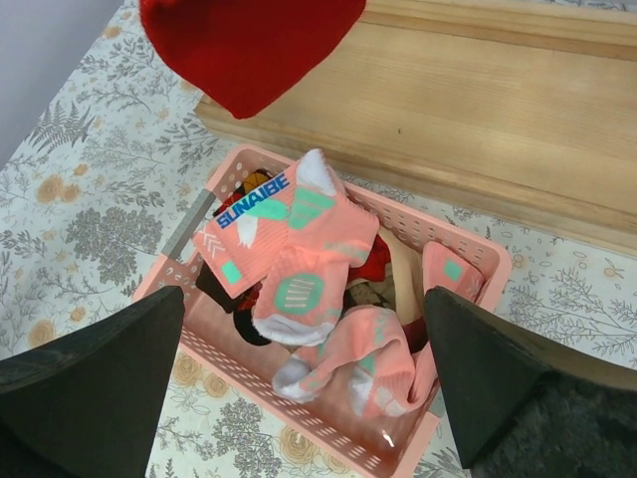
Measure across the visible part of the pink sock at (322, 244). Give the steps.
Physical size ≈ 14.9 cm
Endpoints: (291, 344), (342, 184)
Size in pixels = √((342 - 291)² + (344 - 184)²) = 168 px
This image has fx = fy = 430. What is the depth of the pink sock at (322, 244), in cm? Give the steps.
Distance = focal length × physical size / size in pixels = 430 × 14.9 / 168 = 38.1 cm
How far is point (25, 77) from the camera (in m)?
0.706
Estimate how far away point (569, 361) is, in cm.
8.1
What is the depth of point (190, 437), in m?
0.443
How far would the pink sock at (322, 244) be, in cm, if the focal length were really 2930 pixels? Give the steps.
Distance = focal length × physical size / size in pixels = 2930 × 14.9 / 168 = 259.9 cm
